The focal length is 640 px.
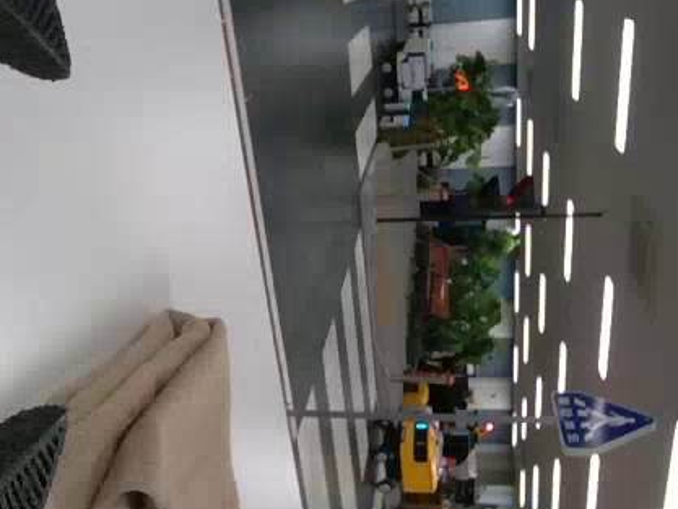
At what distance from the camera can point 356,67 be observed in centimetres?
706.4

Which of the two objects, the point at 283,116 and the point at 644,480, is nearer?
the point at 283,116

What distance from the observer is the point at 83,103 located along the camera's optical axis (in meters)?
0.382

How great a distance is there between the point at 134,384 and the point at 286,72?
3958 millimetres

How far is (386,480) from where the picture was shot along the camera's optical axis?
7.425 m

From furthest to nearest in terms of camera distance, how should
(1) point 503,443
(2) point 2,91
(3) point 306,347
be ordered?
(1) point 503,443
(3) point 306,347
(2) point 2,91

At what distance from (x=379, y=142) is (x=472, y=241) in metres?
3.716

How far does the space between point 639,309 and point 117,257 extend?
20.754 feet

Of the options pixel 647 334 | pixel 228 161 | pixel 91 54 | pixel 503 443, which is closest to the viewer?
pixel 91 54

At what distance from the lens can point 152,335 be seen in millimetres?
411

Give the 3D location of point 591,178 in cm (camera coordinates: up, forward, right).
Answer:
(91.6, 764.9, 300.5)

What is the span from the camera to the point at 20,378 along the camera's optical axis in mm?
327

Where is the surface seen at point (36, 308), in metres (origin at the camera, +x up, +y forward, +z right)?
(-0.029, 0.339, -0.163)

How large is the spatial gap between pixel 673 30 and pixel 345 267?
3.295 m

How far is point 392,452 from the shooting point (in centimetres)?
741.1

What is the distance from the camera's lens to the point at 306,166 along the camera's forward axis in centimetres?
455.2

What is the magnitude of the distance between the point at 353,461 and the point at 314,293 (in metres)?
2.241

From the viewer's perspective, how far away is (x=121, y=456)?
1.055 feet

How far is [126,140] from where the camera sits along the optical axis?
0.432 metres

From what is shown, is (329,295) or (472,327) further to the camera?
(472,327)

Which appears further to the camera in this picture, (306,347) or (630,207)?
(630,207)

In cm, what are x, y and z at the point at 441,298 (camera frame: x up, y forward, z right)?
(-75.0, 1106.8, 175.9)

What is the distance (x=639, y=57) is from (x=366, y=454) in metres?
4.774
